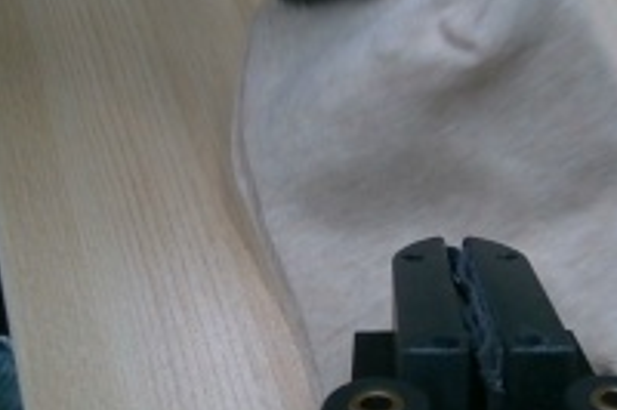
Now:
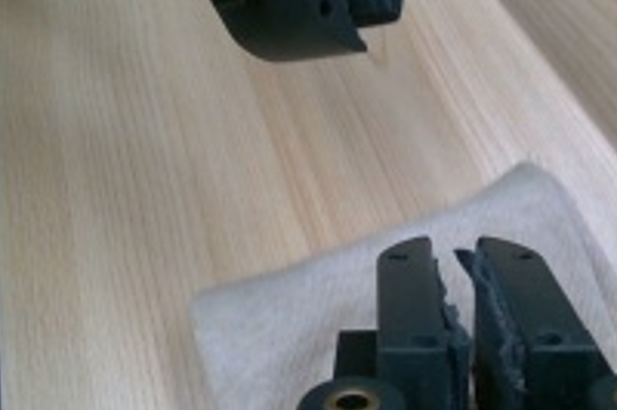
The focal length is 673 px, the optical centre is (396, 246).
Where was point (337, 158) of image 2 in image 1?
out of view
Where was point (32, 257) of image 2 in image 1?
[11, 125]
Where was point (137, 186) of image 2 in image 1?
[103, 48]
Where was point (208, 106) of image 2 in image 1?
out of view
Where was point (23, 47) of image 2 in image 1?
out of view
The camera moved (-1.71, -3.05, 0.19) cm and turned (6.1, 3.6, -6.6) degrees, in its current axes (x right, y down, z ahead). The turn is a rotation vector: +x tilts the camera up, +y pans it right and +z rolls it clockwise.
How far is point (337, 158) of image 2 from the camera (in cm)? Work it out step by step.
Match in image 1: out of view, so can't triangulate
Depth ≈ 20.0 cm
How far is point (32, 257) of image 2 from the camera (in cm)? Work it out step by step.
Match in image 1: (11, 125)
Lens distortion: small
Without the rotation = (11, 125) rotated by (-6.1, -3.6, 6.6) degrees = (-27, 148)
Shift in y = 148 − 257 = -109 px
Pixels from centre = 148 − 246 = -98 px
Depth = (focal length × move down − pixels from centre × move ahead) / shift = (673 × (-3.05) − (-98) × 0.19) / (-109) = (-2052.65 − (-18.62)) / (-109) = -2034.03 / (-109) = 18.7 cm
